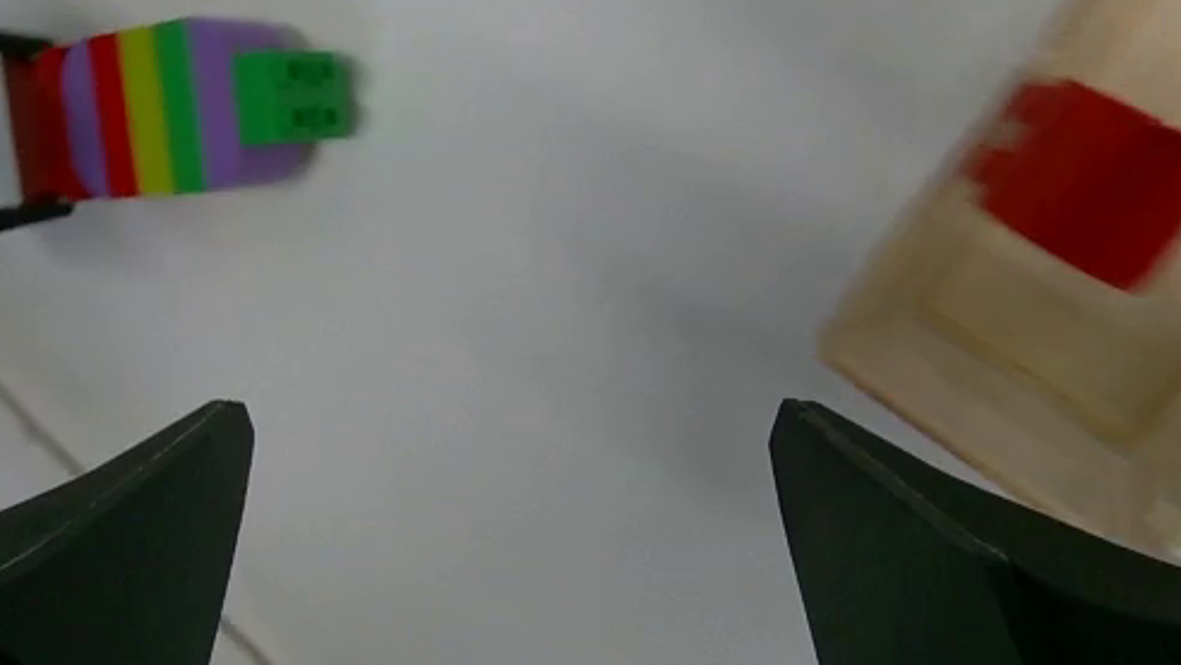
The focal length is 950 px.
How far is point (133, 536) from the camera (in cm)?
10.4
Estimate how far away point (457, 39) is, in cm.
33.6
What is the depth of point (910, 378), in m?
0.238
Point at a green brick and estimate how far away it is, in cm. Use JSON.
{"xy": [294, 92], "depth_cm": 33.4}
